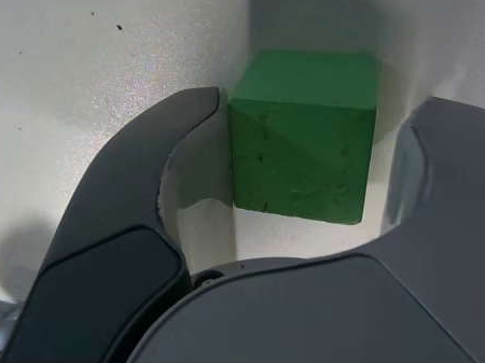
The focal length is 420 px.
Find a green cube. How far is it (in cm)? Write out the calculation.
Position in the image: (301, 107)
Opposite edges: (230, 134), (372, 139)
Apparent size = sqrt((372 - 230)^2 + (139 - 134)^2) = 142 px
True size: about 3.6 cm
Depth = focal length * true size / apparent size = 420 * 3.6 / 142 = 10.6 cm
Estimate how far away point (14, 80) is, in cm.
18.9
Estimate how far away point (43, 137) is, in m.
0.203
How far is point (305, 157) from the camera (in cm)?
11.0
